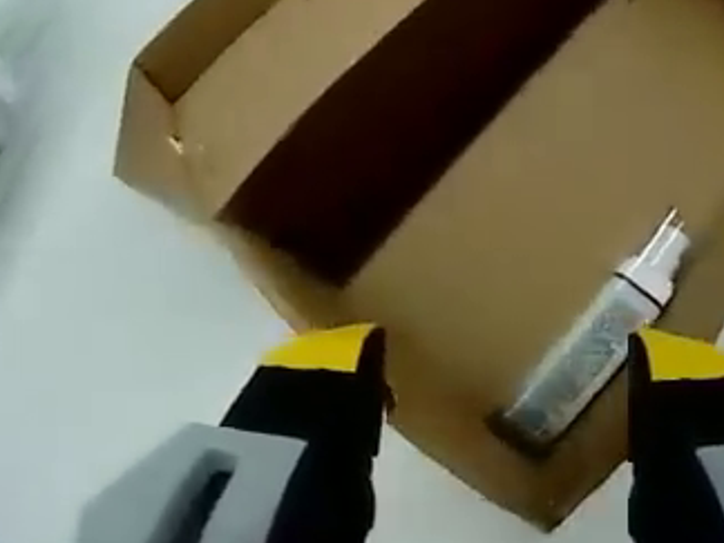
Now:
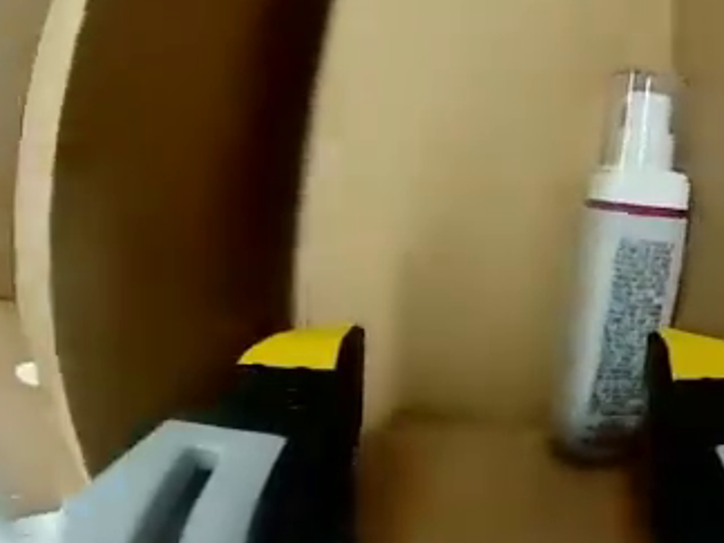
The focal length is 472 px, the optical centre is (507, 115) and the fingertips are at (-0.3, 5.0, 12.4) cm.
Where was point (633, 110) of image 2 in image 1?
[665, 233]
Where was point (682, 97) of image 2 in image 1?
[698, 245]
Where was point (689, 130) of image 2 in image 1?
[690, 264]
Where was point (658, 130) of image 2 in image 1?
[672, 253]
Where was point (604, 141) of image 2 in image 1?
[638, 244]
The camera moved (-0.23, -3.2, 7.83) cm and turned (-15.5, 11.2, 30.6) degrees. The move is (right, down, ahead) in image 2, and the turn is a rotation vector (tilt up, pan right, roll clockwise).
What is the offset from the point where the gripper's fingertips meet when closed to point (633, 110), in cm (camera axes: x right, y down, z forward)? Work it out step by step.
Match in image 1: (665, 233)
Lens distortion: small
Without the rotation = (665, 233) rotated by (15.5, -11.2, -30.6) degrees = (573, 39)
Disparity in y = 39 - 110 = -71 px
Pixels from centre = 39 - 115 = -76 px
Depth = (focal length * move down - pixels from centre * move ahead) / disparity = (472 * (-3.2) - (-76) * 7.83) / (-71) = (-1510.4 - (-595.08)) / (-71) = -915.32 / (-71) = 12.9 cm
Right of the camera = (x - centre x) * depth / focal length = (633 - 507) * 12.9 / 472 = 3.4 cm
Down from the camera = (y - centre y) * depth / focal length = (110 - 115) * 12.9 / 472 = -0.1 cm
Offset = (right, down, depth) - fingertips = (3.4, -0.1, 12.9) - (-0.3, 5.0, 12.4) = (3.7, -5.1, 0.5) cm
Between the fingers? no
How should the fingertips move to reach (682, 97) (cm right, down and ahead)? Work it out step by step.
Match in image 1: (698, 245)
Lens distortion: too large to triangulate
Depth ~ 14.9 cm
Right of the camera ~ 5.8 cm
Down from the camera ~ -0.6 cm
Offset = (right, down, depth) - fingertips = (5.8, -0.6, 14.9) - (-0.3, 5.0, 12.4) = (6.1, -5.6, 2.5) cm
Between the fingers? no
